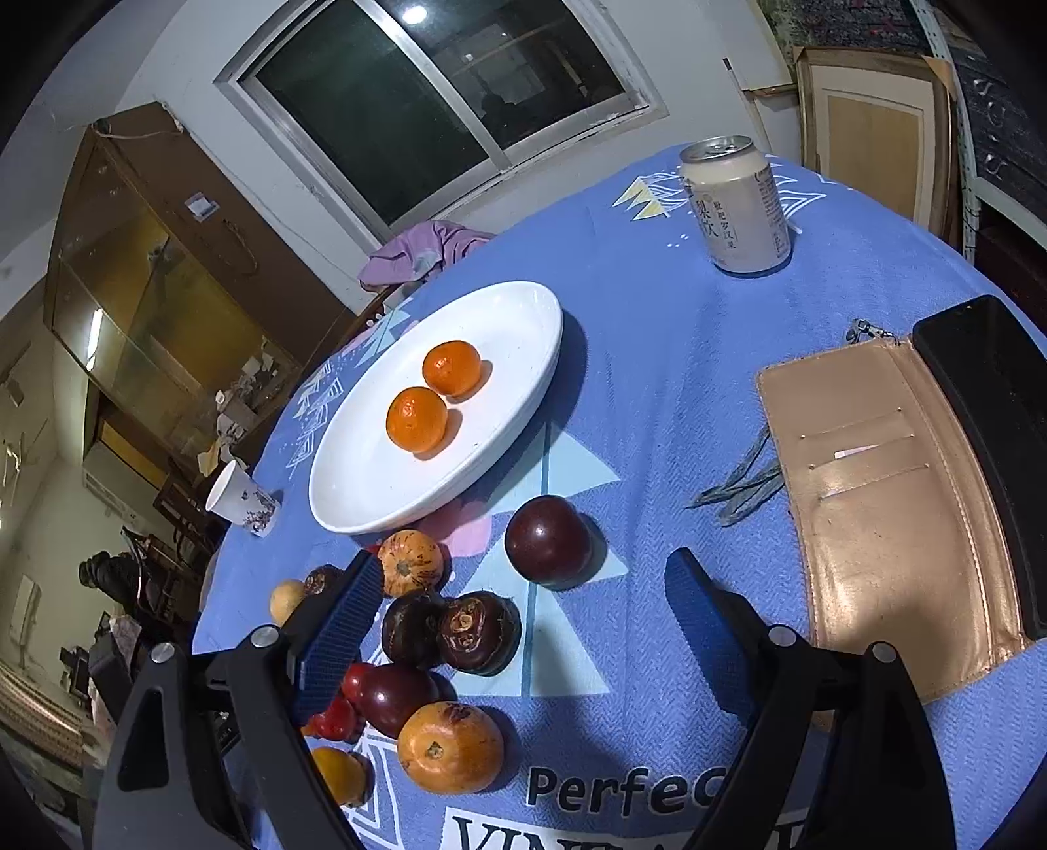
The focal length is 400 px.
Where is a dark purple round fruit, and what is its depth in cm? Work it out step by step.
Pixel: (547, 535)
Opposite edges: (520, 508), (577, 579)
Size in pixels = √((577 - 520)² + (579 - 508)²) = 91 px
Physical size ≈ 4.0 cm
Distance = focal length · physical size / size in pixels = 400 · 4.0 / 91 = 17.6 cm
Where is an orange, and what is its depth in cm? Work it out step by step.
Pixel: (416, 420)
Opposite edges: (406, 449), (427, 387)
Size in pixels = √((427 - 406)² + (449 - 387)²) = 65 px
Physical size ≈ 4.6 cm
Distance = focal length · physical size / size in pixels = 400 · 4.6 / 65 = 28.3 cm
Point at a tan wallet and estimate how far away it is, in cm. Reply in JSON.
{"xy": [863, 491], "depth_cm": 11.7}
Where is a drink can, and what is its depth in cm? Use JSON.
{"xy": [728, 178], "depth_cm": 18.0}
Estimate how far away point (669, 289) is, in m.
0.27
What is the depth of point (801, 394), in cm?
15.7
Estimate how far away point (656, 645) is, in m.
0.14
